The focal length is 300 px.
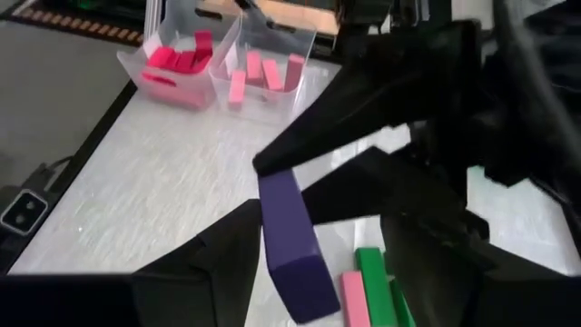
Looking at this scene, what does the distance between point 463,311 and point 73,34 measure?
76.4 centimetres

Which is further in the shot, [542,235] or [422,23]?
[542,235]

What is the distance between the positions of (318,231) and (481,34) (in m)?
0.32

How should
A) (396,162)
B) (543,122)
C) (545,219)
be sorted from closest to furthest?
1. (543,122)
2. (396,162)
3. (545,219)

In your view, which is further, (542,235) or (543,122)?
(542,235)

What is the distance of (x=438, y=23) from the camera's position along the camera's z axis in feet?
0.38

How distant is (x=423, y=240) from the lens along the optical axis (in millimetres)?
76

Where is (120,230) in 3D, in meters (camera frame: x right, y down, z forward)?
(-0.220, 0.084, 0.378)

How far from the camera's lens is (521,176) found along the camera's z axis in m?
0.13

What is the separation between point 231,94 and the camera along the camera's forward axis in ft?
1.56

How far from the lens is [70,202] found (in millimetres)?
392

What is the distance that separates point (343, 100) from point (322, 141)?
0.02 m

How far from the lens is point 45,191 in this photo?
14.99 inches

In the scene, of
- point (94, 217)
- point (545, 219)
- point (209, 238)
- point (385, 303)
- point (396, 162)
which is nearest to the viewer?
point (209, 238)

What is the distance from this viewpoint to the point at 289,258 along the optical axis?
75mm

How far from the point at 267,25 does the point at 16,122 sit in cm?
44.0

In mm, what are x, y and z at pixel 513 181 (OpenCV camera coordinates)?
(99, 7, 130)

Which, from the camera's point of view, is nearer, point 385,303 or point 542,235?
point 385,303

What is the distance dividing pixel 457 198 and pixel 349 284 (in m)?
0.26

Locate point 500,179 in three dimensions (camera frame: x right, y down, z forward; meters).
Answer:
(0.094, 0.007, 0.131)

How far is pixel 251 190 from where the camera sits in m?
0.43

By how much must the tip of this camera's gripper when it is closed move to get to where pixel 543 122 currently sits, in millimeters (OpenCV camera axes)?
(85, -35, 1)

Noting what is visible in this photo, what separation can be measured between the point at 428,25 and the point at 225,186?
0.36 meters

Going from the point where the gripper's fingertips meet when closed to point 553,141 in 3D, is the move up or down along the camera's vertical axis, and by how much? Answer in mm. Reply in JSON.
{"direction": "up", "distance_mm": 27}

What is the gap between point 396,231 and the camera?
9.0cm

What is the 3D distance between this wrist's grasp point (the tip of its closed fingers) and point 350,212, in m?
0.03

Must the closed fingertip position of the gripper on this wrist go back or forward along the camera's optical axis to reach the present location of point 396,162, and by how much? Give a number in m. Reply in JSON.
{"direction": "forward", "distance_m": 0.039}
